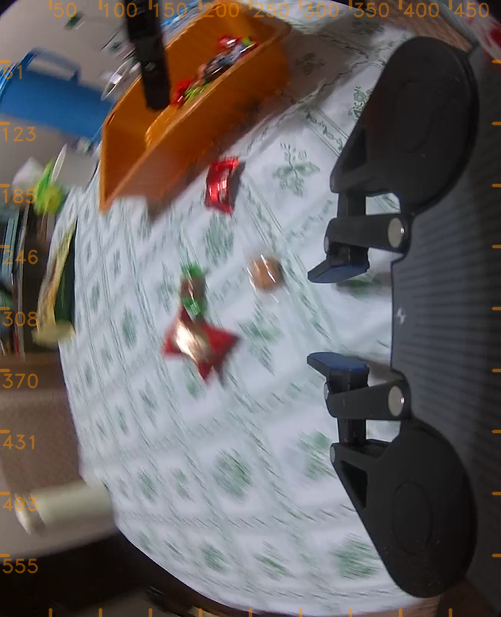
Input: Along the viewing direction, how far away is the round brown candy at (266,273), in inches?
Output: approximately 8.2 in
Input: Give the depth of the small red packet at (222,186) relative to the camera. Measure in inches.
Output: approximately 9.2 in
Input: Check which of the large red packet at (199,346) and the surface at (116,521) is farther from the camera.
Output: the surface at (116,521)
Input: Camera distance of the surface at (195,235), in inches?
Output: approximately 10.6 in
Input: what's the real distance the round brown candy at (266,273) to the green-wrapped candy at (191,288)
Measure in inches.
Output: approximately 3.0 in
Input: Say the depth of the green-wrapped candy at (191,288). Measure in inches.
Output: approximately 9.9 in
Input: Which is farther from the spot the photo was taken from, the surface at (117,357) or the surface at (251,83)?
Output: the surface at (117,357)
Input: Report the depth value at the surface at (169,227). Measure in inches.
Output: approximately 11.6 in
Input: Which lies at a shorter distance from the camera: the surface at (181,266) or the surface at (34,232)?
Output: the surface at (181,266)
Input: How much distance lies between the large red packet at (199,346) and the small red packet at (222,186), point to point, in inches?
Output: approximately 5.5 in
